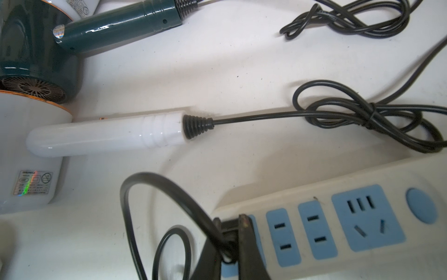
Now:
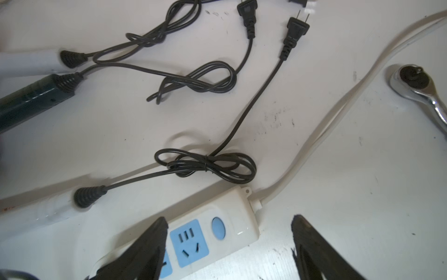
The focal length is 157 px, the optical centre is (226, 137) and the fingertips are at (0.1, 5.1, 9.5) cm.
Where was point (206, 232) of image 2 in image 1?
[398, 207]
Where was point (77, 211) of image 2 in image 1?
[183, 138]
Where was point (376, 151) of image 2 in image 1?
out of view
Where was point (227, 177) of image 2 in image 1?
[406, 140]
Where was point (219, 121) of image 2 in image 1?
[374, 71]
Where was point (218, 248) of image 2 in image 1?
[423, 235]
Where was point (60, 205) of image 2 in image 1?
[168, 125]
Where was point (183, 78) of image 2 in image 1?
[337, 10]
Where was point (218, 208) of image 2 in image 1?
[416, 177]
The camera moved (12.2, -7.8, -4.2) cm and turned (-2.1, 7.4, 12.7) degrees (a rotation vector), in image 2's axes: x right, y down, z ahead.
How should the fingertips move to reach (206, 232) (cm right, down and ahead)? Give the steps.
In image 1: (398, 207)
Lens distortion: small
Without the rotation = (398, 207) rotated by (2.1, -7.4, -12.7) degrees = (366, 160)
Disparity in x = 366 - 206 = 160 px
Pixels from centre = 366 - 226 = 140 px
Depth = (focal length * move right - pixels from centre * move ahead) / disparity = (157 * 12.2 - 140 * (-4.2)) / 160 = (1915.4 - (-588)) / 160 = 2503.4 / 160 = 15.6 cm
Right of the camera ≈ -2.0 cm
Down from the camera ≈ 8.8 cm
From the fingertips = (right, down, depth) - fingertips = (-2.0, 8.8, 15.6) - (0.1, 5.1, 9.5) = (-2.1, 3.7, 6.1) cm
If I closed now, would that point be between the fingertips? no
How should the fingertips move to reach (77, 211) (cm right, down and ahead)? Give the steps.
In image 1: (183, 138)
Lens distortion: small
Without the rotation = (183, 138) rotated by (2.1, -7.4, -12.7) degrees = (161, 144)
Disparity in x = 161 - 77 = 84 px
Pixels from centre = 161 - 226 = -65 px
Depth = (focal length * move right - pixels from centre * move ahead) / disparity = (157 * 12.2 - (-65) * (-4.2)) / 84 = (1915.4 - 273) / 84 = 1642.4 / 84 = 19.6 cm
Right of the camera ≈ -18.8 cm
Down from the camera ≈ 8.7 cm
From the fingertips = (right, down, depth) - fingertips = (-18.8, 8.7, 19.6) - (0.1, 5.1, 9.5) = (-18.9, 3.6, 10.1) cm
If I closed now, would that point be between the fingertips? no
